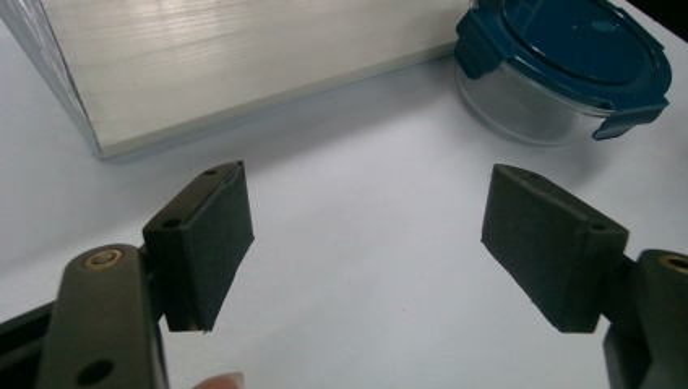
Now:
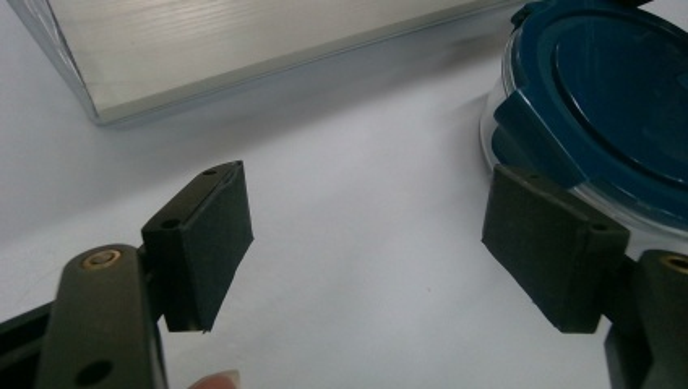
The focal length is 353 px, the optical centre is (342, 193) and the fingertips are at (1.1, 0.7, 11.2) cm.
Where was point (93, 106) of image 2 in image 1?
[97, 142]
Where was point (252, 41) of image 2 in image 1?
[244, 81]
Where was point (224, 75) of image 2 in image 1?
[218, 113]
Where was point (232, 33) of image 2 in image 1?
[226, 74]
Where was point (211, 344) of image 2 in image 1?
[213, 348]
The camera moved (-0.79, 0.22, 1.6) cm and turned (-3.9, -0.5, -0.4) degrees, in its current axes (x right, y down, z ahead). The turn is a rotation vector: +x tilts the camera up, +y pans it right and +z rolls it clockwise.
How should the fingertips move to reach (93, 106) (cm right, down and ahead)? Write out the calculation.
Match in image 1: (97, 142)
Lens distortion: small, but there's too little parallax to triangulate reliably
Estimated depth ≈ 17.4 cm
Right of the camera ≈ -12.4 cm
Down from the camera ≈ -4.4 cm
Offset = (right, down, depth) - fingertips = (-12.4, -4.4, 17.4) - (1.1, 0.7, 11.2) = (-13.5, -5.1, 6.2) cm
If I closed now, would that point be between the fingertips? no
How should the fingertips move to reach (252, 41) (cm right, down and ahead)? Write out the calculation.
Match in image 1: (244, 81)
Lens distortion: small, but there's too little parallax to triangulate reliably
Estimated depth ≈ 21.4 cm
Right of the camera = (x - centre x) * depth / focal length = (252 - 342) * 21.4 / 353 = -5.5 cm
Down from the camera = (y - centre y) * depth / focal length = (41 - 193) * 21.4 / 353 = -9.2 cm
Offset = (right, down, depth) - fingertips = (-5.5, -9.2, 21.4) - (1.1, 0.7, 11.2) = (-6.6, -9.9, 10.2) cm
If I closed now, would that point be between the fingertips? no
